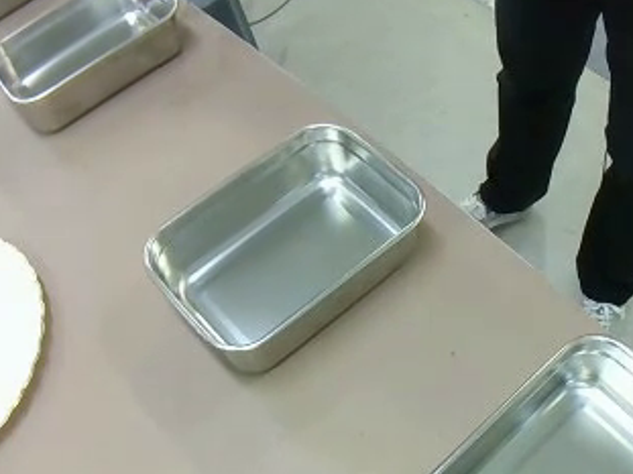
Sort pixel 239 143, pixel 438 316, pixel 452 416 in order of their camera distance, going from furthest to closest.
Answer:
pixel 239 143 > pixel 438 316 > pixel 452 416

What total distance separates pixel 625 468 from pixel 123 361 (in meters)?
0.370

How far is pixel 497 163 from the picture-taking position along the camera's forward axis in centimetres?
143.8

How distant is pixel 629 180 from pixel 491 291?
2.354 feet

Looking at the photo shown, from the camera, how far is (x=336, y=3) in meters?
2.233

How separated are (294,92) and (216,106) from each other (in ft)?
0.238

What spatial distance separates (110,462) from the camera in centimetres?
48.8

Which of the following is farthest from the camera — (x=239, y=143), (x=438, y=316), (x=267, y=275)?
(x=239, y=143)

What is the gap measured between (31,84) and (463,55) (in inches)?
59.54

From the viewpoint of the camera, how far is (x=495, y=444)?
437mm

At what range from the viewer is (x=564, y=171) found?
1.724 m

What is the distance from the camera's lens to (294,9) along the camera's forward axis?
2242 millimetres

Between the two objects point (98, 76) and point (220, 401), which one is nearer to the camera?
point (220, 401)

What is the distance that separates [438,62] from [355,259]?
1585mm

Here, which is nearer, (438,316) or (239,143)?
(438,316)

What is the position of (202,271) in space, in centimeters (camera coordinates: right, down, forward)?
(-8.9, 2.6, 56.8)

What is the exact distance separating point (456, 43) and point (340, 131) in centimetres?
161.9

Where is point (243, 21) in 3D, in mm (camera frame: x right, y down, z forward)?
(-181, -523, 1724)

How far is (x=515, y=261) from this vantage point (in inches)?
21.41

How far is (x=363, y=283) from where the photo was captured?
0.519 m

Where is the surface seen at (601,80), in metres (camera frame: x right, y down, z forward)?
(0.773, -0.454, 1.903)

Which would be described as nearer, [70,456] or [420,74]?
[70,456]

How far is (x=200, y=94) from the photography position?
2.268 feet
